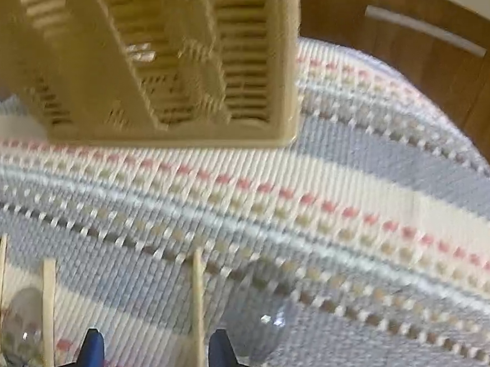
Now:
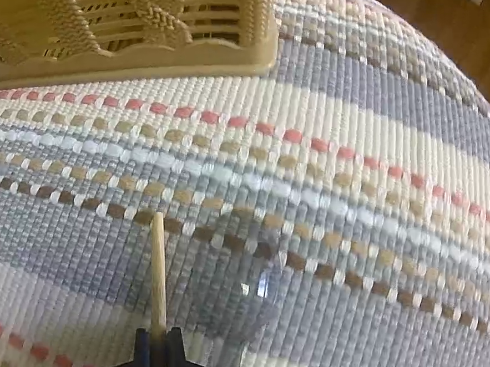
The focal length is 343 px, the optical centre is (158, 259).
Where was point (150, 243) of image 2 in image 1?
[193, 281]
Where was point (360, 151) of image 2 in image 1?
[362, 209]
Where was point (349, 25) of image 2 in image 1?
[360, 98]
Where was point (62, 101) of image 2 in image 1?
[124, 163]
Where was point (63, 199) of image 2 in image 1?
[126, 244]
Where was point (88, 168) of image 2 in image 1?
[147, 221]
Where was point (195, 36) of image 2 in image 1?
[233, 117]
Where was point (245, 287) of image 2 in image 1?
[266, 317]
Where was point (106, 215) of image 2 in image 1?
[161, 259]
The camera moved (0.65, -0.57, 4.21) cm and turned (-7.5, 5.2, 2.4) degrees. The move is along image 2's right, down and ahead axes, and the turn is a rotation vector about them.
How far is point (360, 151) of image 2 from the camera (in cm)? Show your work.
Match in image 1: (362, 209)
Lens distortion: too large to triangulate
Estimated depth ~ 13.0 cm
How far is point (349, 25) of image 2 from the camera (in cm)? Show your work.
Match in image 1: (360, 98)
Lens distortion: too large to triangulate
Estimated depth ~ 14.4 cm
